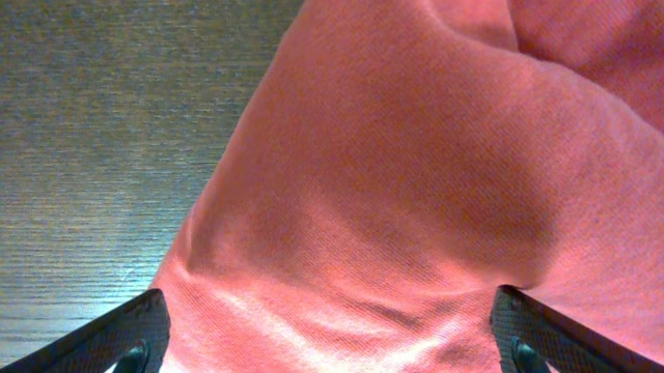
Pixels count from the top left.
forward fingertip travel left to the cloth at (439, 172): 21 mm
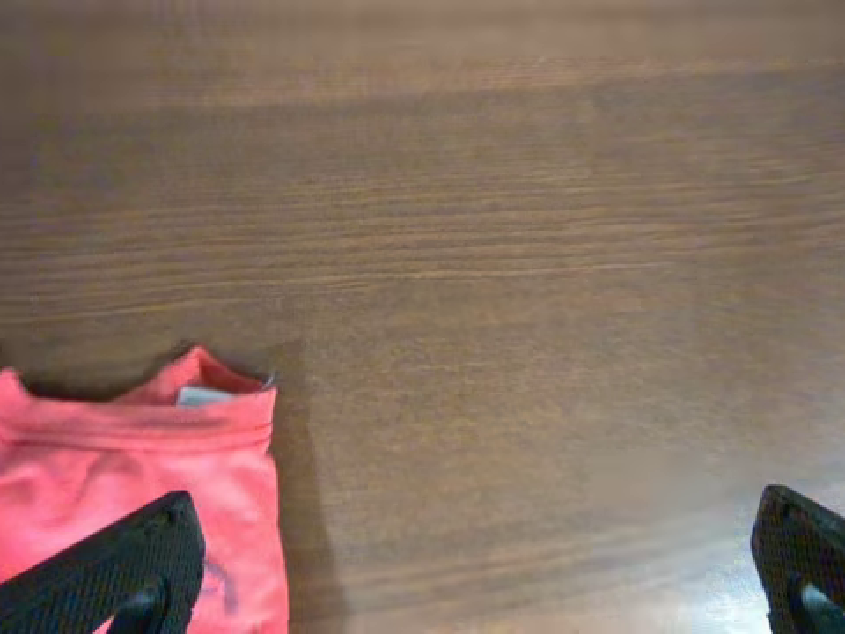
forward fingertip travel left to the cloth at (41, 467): 122 mm
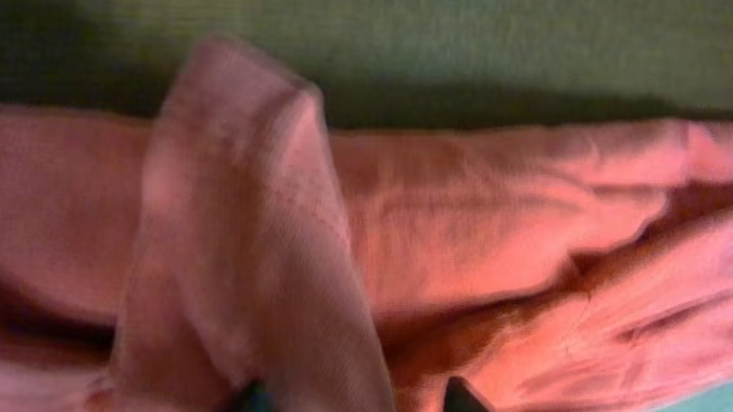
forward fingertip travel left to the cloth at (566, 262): 87 mm
